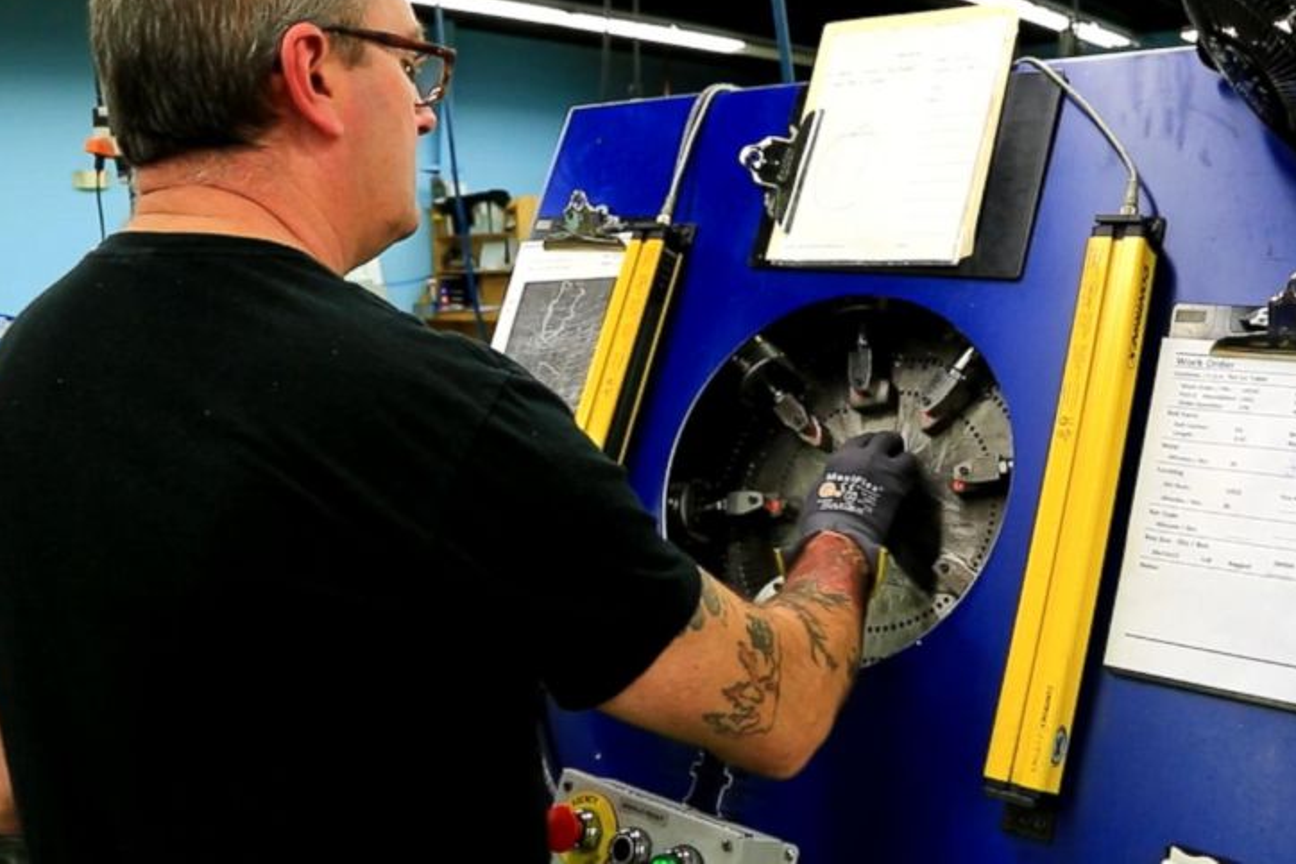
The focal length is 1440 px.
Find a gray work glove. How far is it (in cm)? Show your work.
Pixel: (860, 494)
Edges: (788, 566), (901, 437)
Apparent span = √((901 − 788)² + (566 − 437)²) = 171 px
Physical span ≈ 13.6 cm
Distance from the camera = focal length × physical span ÷ apparent span = 1440 × 13.6 ÷ 171 = 114.5 cm
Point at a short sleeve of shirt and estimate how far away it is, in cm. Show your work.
Pixel: (579, 550)
Edges: (511, 367), (629, 682)
Apparent span = √((629 − 511)² + (682 − 367)²) = 336 px
Physical span ≈ 19.7 cm
Distance from the camera = focal length × physical span ÷ apparent span = 1440 × 19.7 ÷ 336 = 84.4 cm
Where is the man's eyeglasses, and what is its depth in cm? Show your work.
Pixel: (414, 63)
Edges: (324, 25), (450, 81)
Apparent span = √((450 − 324)² + (81 − 25)²) = 138 px
Physical span ≈ 10.1 cm
Distance from the camera = focal length × physical span ÷ apparent span = 1440 × 10.1 ÷ 138 = 105.4 cm
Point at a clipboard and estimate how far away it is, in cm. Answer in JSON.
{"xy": [1291, 508], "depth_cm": 100.5}
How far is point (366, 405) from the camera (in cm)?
82.1
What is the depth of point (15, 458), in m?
0.847
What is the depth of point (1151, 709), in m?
1.011
